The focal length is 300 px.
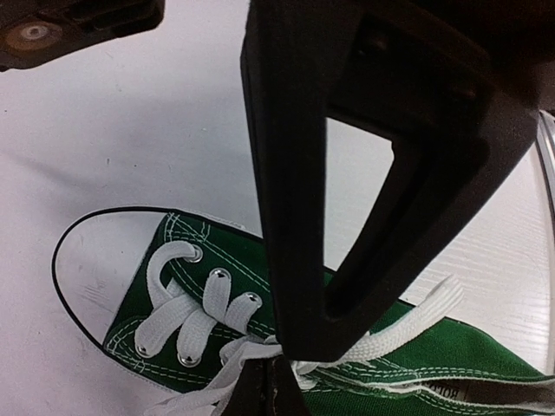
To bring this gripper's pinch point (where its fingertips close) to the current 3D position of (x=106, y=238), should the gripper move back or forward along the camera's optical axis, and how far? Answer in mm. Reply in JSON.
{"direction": "forward", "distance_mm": 30}

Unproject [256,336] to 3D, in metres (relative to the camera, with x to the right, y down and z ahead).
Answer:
(-0.005, 0.046, 0.095)

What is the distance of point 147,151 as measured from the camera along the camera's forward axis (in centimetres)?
19.8

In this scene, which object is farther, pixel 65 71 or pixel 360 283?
pixel 65 71

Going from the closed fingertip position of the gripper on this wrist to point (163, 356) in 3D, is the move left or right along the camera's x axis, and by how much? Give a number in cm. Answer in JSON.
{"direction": "left", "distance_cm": 4.2}

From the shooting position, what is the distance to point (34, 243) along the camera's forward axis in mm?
161

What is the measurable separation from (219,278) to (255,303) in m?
0.018

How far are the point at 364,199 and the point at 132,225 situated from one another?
14.0cm

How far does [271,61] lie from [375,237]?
1.81 inches

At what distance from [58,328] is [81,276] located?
6.7cm

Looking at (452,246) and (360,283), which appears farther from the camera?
(452,246)

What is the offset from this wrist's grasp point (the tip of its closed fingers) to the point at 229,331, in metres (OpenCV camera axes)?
(-0.015, -0.005, 0.007)

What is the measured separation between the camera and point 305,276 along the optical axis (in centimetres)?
5.7

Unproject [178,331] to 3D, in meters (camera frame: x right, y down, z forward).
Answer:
(-0.035, 0.049, 0.101)

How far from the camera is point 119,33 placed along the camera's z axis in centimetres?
7.2

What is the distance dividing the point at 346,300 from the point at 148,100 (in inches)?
8.86

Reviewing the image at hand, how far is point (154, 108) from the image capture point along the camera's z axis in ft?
0.714

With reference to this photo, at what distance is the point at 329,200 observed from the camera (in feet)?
0.606

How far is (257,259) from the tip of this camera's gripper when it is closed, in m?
0.047

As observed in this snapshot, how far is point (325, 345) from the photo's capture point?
66 mm

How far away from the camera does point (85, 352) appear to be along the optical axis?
0.133 metres

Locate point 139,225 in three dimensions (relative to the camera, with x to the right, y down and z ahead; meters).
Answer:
(-0.062, 0.011, 0.131)

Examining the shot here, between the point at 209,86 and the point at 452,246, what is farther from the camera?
the point at 209,86

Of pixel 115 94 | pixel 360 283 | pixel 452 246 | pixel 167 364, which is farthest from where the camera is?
pixel 115 94

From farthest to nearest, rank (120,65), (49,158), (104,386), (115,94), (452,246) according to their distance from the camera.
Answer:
1. (120,65)
2. (115,94)
3. (49,158)
4. (452,246)
5. (104,386)

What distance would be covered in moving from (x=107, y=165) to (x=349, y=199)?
0.172 metres

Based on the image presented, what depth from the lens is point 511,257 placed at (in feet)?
0.554
